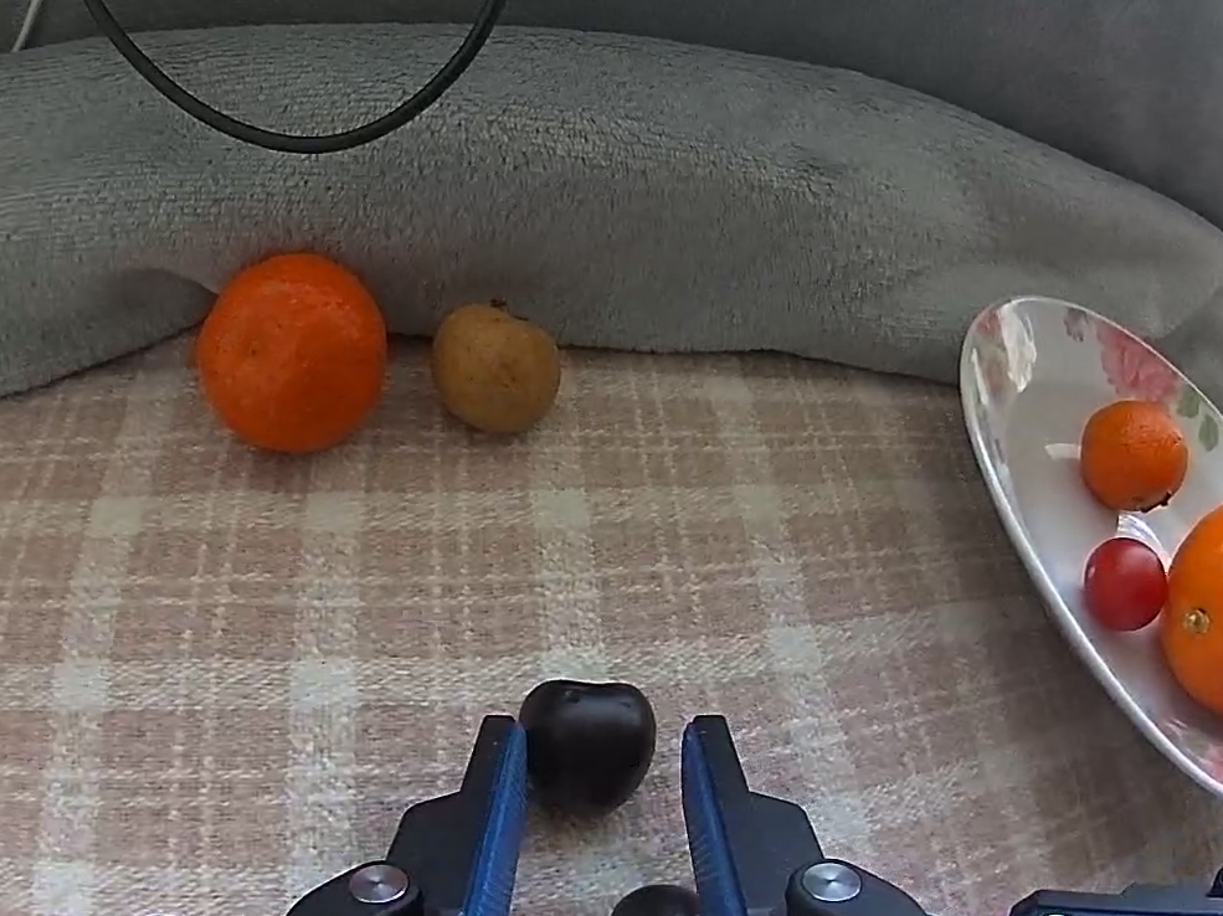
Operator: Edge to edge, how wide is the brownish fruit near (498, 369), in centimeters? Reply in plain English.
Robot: To fit around the brownish fruit near (498, 369), the fingers should spread 2.9 cm.
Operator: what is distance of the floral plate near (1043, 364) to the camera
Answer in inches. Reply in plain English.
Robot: The floral plate near (1043, 364) lies at roughly 8.4 in from the camera.
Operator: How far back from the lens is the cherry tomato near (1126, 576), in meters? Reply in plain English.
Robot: Seen from the camera, the cherry tomato near (1126, 576) lies at a depth of 0.169 m.
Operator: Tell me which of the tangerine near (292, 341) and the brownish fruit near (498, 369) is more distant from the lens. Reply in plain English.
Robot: From the camera's viewpoint, the farther of the tangerine near (292, 341) and the brownish fruit near (498, 369) is the brownish fruit.
